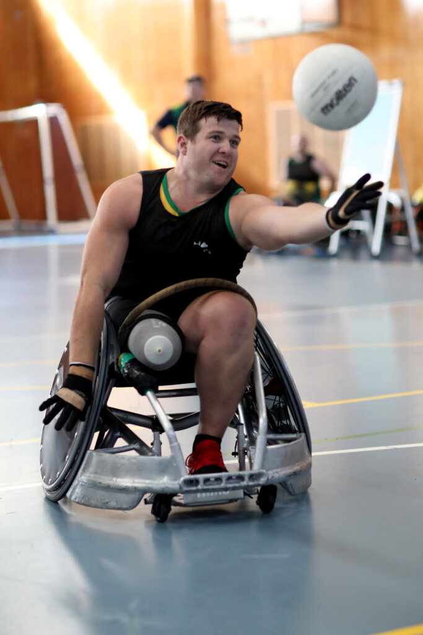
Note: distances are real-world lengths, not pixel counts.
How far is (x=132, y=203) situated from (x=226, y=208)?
0.30m

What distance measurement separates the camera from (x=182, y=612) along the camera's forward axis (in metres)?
4.00

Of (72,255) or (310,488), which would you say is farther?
(72,255)

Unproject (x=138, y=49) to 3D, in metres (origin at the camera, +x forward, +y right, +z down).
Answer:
(40.66, -1.63, -5.94)

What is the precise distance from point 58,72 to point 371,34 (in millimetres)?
13096

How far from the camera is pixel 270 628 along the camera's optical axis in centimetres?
383

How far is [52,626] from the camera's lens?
12.8 feet

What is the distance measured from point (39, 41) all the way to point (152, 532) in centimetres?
4031

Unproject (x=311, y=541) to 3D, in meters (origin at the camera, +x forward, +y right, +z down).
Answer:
(4.89, 0.27, 0.60)

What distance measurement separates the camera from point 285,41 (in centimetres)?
3522

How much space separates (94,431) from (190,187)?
2.99ft

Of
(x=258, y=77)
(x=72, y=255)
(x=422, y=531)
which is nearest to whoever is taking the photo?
(x=422, y=531)

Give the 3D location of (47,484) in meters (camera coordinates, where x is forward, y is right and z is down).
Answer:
(5.72, -0.51, 0.52)

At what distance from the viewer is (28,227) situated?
4272 centimetres

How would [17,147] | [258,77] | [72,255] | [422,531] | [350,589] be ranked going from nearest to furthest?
[350,589]
[422,531]
[72,255]
[258,77]
[17,147]

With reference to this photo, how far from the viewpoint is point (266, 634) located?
3.78 metres

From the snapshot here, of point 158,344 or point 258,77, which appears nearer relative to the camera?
point 158,344

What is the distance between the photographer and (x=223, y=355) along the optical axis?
540cm

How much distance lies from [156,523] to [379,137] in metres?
18.2

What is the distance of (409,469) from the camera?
6.23 meters

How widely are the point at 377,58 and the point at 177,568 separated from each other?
28652 mm

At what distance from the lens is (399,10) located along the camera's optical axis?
3175cm

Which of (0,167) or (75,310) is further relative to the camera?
(0,167)
